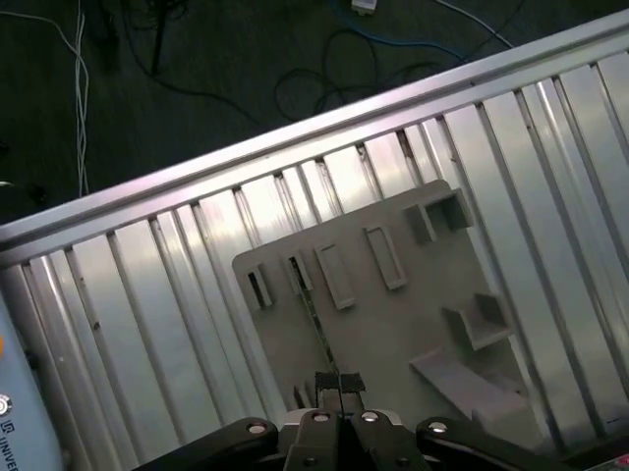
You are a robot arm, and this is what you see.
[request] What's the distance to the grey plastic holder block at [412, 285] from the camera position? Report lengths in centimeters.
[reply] 35 cm
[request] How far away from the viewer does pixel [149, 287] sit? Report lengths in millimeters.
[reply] 347 mm
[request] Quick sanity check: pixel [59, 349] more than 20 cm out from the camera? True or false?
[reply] True
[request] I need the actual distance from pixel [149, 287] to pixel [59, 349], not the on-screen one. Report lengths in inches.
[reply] 4 in
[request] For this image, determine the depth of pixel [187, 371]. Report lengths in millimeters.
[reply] 345 mm
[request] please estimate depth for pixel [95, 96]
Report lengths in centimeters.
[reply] 119 cm
